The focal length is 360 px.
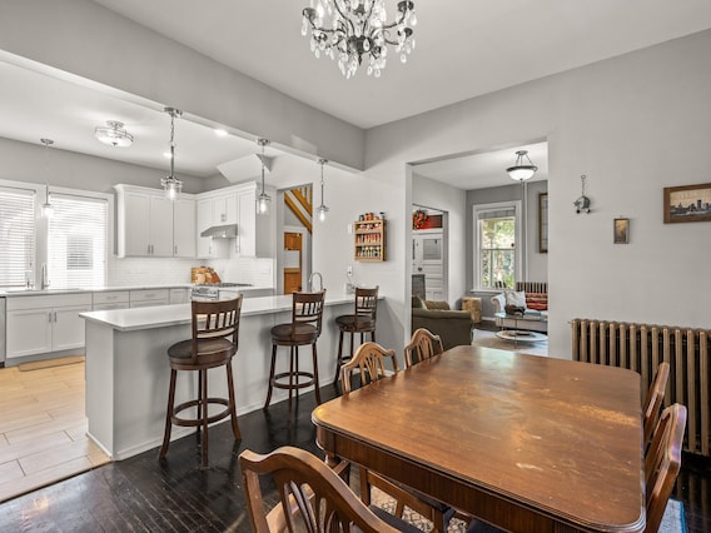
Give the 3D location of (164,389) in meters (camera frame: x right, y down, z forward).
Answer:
(-1.40, 0.90, 2.73)

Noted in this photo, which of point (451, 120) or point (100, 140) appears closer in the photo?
point (451, 120)

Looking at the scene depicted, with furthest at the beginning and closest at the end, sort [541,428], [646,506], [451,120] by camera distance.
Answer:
[451,120], [541,428], [646,506]

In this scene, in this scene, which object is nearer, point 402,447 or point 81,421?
point 402,447

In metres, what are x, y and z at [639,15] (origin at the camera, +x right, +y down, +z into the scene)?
(1.87, -1.65, 2.33)

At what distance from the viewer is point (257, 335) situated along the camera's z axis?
333 cm

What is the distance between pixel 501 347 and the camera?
19.2 feet

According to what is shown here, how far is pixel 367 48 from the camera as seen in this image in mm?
1802

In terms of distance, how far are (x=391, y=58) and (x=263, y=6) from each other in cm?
102

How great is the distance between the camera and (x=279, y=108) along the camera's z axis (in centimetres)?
349

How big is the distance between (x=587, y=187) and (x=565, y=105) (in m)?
0.73

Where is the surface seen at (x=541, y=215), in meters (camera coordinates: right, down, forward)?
(3.73, -1.01, 7.16)

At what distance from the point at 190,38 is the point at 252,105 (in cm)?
68

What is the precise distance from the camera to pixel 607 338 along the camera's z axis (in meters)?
2.73

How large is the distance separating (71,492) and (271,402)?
1538 millimetres

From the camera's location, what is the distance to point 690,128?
2.49m

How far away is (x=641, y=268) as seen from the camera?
2681 mm

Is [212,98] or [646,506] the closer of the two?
[646,506]

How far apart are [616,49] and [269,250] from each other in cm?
469

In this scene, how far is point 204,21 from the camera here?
2491 mm

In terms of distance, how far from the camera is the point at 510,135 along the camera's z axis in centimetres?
331

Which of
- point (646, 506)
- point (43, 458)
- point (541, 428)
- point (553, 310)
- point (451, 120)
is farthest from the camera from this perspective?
point (451, 120)

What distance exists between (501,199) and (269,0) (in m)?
6.56
